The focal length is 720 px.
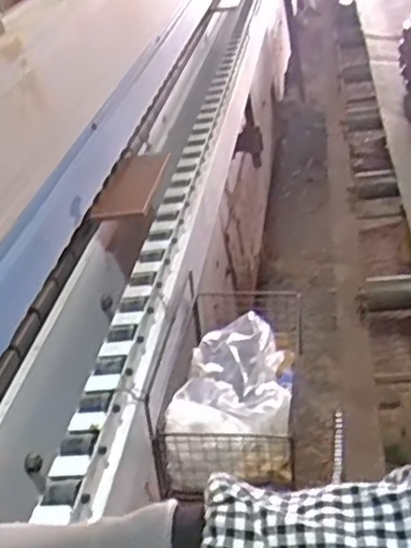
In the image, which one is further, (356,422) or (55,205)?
(356,422)

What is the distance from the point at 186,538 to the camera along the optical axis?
1.171ft

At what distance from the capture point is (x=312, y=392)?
6.720 ft

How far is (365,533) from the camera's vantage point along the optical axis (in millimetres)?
337

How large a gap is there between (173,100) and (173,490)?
915mm

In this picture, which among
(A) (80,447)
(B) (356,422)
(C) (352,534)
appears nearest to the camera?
(C) (352,534)

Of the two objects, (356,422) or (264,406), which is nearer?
(264,406)

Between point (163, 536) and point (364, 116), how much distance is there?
1.883 metres

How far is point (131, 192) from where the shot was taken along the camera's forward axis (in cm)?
97.6

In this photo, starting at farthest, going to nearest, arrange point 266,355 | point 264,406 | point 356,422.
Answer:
1. point 356,422
2. point 266,355
3. point 264,406

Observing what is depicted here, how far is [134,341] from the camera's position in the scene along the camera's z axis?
0.704 m

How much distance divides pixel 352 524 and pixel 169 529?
9.3 centimetres

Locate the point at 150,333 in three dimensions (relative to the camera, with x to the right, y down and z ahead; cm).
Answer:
(-5.7, 6.2, 74.7)

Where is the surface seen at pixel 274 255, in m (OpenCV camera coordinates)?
(0.265, -0.071, 2.734)

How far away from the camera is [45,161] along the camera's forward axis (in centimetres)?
85.3

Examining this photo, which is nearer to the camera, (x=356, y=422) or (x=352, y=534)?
(x=352, y=534)

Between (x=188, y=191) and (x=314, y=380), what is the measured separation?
3.943ft

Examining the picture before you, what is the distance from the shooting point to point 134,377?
0.672 m

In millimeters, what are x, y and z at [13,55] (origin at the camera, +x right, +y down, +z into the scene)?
(-198, -226, 766)

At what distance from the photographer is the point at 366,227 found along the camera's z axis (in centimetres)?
276.8

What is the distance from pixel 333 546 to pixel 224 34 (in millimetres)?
2121

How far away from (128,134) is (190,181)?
21.2cm

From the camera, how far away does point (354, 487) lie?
36.5cm
